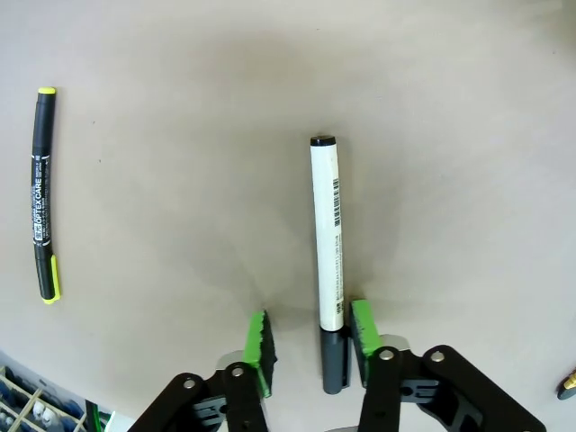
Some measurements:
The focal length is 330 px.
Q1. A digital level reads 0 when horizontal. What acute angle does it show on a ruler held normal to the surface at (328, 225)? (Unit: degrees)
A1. 83 degrees

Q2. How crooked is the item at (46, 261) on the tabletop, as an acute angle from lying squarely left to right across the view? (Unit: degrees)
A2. 75 degrees

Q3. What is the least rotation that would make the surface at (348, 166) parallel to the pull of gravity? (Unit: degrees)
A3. 90 degrees

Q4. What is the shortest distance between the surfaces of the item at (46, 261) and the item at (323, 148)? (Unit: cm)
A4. 12 cm

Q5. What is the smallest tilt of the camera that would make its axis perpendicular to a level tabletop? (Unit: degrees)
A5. 23 degrees

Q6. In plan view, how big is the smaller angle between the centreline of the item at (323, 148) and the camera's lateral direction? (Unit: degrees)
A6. 83 degrees

